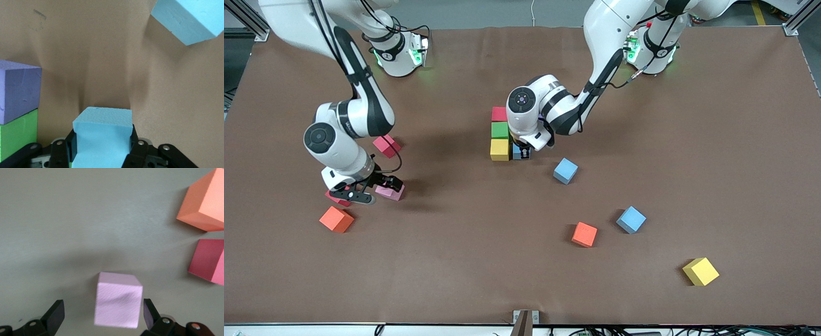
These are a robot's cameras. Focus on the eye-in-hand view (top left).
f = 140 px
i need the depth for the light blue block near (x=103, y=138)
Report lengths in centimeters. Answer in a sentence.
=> The light blue block near (x=103, y=138) is at a depth of 13.1 cm.
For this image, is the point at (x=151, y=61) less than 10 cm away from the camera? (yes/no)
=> no
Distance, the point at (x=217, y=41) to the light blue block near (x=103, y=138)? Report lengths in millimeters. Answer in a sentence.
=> The direct distance between the point at (x=217, y=41) and the light blue block near (x=103, y=138) works out to 177 mm.
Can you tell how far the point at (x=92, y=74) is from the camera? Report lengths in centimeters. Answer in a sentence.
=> Relative to the camera, the point at (x=92, y=74) sits at a depth of 18.6 cm.
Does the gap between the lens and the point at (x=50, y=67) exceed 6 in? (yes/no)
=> yes
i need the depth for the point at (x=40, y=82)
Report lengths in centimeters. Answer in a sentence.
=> The point at (x=40, y=82) appears at a camera distance of 19.3 cm.
